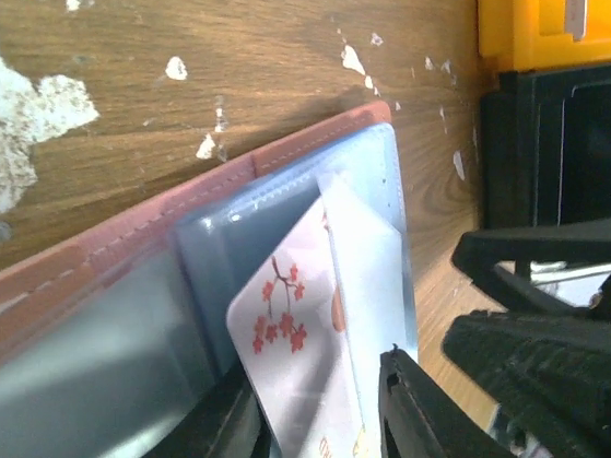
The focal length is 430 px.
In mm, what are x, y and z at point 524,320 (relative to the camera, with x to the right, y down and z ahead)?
(58, 24, 110)

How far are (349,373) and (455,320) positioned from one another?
0.033m

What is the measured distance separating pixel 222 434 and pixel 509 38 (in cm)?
23.6

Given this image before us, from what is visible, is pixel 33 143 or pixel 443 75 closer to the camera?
pixel 33 143

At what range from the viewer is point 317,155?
10.0 cm

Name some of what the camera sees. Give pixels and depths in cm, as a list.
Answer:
- orange bin (552, 12): 20.1 cm

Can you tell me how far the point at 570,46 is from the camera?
0.205 m

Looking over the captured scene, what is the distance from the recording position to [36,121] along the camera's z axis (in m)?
0.063

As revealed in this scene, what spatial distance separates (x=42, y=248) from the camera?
65 millimetres

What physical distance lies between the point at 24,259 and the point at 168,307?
0.076 ft

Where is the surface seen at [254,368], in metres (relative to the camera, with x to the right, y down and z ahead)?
(-0.009, 0.025, 0.078)

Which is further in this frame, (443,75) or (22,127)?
(443,75)

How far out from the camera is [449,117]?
208 millimetres

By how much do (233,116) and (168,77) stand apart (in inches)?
0.67

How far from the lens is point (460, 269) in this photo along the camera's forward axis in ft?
0.502

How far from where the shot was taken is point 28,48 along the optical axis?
6.2 cm

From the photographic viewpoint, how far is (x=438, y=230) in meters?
0.205

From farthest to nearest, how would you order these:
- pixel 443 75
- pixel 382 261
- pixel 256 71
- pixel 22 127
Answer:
pixel 443 75 > pixel 382 261 > pixel 256 71 > pixel 22 127
